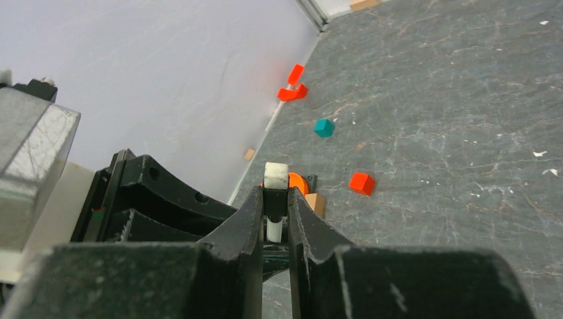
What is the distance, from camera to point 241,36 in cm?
70.1

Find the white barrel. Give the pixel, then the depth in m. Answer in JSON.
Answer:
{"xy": [274, 228], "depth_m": 0.165}

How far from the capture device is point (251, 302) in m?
0.072

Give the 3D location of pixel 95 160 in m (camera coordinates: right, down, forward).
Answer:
(-0.356, 0.000, 0.550)

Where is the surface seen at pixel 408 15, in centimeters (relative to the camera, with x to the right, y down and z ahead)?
(25.8, -29.0, 57.1)

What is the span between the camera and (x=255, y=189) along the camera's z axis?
0.138 metres

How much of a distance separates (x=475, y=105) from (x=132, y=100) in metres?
0.595

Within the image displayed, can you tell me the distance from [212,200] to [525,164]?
1.148 ft

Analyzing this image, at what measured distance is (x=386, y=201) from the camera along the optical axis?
1.346 ft

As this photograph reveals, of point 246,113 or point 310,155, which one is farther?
point 246,113

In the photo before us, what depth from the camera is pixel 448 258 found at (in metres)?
0.034

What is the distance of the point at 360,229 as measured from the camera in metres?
0.414

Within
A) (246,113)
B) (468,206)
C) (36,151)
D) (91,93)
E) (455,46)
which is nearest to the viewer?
(36,151)

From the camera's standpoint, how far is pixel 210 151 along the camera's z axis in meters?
0.698

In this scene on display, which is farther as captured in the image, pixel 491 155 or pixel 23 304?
pixel 491 155

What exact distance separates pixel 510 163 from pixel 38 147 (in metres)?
0.419

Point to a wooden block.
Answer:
(317, 204)

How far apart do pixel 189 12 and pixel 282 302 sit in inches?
23.62

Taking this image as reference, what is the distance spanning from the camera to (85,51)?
513 mm

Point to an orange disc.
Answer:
(299,181)
